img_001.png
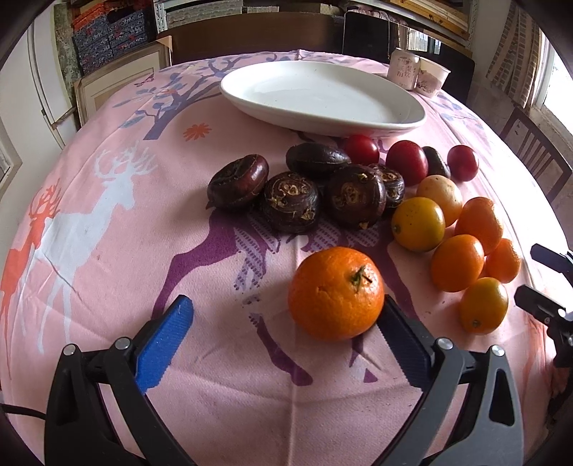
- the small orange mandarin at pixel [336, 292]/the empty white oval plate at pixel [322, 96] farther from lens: empty white oval plate
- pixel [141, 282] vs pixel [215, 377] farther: pixel [141, 282]
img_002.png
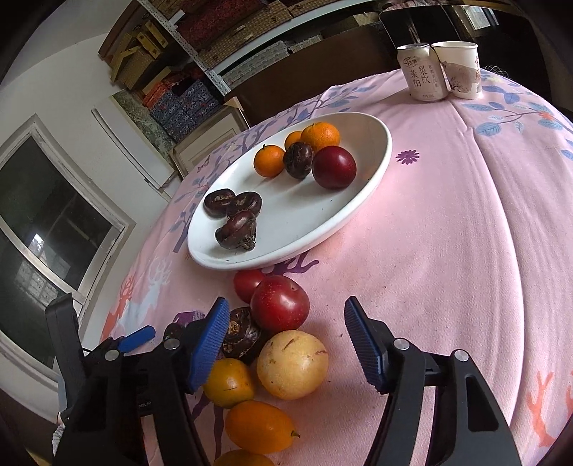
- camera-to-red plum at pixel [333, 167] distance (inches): 7.0
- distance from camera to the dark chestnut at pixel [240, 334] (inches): 5.6
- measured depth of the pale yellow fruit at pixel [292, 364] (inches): 4.0
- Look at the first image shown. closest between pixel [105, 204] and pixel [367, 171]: pixel [367, 171]
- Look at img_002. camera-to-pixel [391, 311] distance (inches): 4.7
